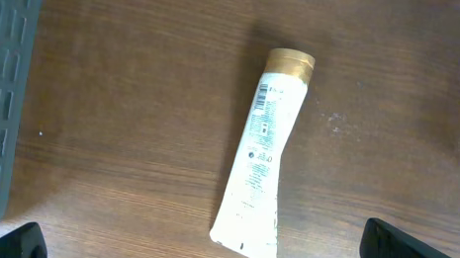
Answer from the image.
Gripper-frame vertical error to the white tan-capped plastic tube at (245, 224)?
Down: 0.161 m.
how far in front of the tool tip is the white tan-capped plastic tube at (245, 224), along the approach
0.176 m.
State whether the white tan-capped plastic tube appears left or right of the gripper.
Right.
